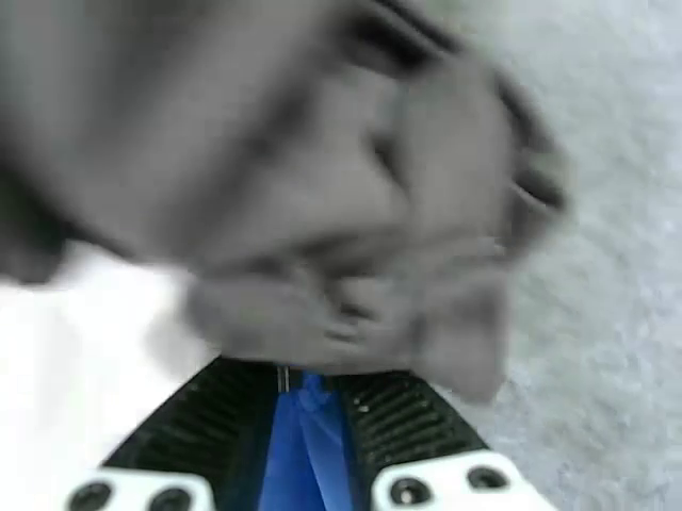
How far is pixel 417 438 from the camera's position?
85 millimetres

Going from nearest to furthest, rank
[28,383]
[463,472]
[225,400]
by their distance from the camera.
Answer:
[463,472] → [225,400] → [28,383]

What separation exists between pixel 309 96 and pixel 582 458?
13.2 centimetres

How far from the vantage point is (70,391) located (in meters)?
0.130

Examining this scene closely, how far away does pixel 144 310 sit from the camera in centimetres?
12.2

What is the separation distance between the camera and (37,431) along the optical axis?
133mm

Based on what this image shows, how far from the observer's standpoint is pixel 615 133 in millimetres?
114

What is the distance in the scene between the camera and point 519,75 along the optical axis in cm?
10.8

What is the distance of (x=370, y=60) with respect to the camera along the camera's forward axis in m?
0.099

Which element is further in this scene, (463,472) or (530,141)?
(530,141)

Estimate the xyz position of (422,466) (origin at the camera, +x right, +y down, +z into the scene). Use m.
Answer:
(0.014, 0.034, 0.076)

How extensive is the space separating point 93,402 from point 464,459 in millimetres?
101

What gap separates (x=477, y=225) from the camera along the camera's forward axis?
0.110m

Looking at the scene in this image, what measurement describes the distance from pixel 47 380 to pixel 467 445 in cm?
10.8

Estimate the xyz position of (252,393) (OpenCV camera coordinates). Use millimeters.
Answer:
(-16, 30, 101)

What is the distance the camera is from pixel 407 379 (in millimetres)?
104

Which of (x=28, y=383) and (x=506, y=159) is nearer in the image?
(x=506, y=159)

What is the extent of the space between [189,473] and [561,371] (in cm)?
10.4

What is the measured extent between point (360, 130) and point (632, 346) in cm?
9.8

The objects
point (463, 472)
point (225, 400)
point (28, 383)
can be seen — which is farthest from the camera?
point (28, 383)

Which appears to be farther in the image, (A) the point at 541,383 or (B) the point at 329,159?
(A) the point at 541,383

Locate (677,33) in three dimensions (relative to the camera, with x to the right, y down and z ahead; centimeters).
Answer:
(7.8, -4.9, 10.7)

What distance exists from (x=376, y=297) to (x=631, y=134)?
71 mm
